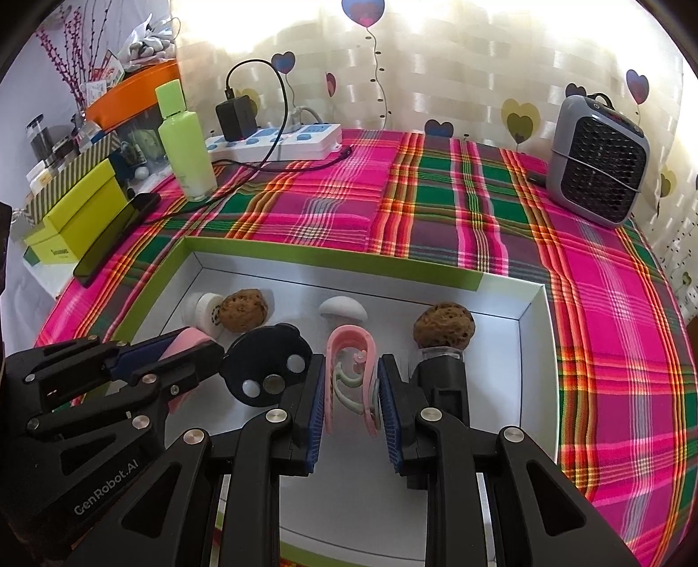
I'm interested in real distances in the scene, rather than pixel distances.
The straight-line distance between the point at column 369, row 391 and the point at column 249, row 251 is 11.5cm.
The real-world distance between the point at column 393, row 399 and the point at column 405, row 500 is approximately 6.2cm.
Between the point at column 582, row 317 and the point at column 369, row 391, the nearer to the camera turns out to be the point at column 369, row 391.
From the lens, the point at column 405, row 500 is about 9.4cm away.
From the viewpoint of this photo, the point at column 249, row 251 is 16.9cm away.
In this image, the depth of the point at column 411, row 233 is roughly 20.3cm.
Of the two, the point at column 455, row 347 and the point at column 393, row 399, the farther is the point at column 455, row 347.
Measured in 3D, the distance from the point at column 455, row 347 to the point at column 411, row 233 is 10.6cm.
